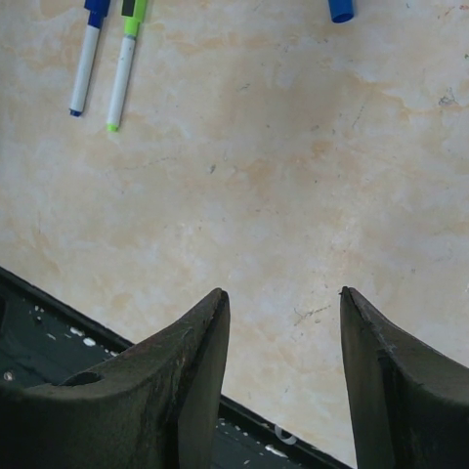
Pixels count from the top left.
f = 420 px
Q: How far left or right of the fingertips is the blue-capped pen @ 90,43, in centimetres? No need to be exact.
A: 16 to the left
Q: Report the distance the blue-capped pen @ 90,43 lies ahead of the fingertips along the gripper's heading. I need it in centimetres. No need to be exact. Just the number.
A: 25
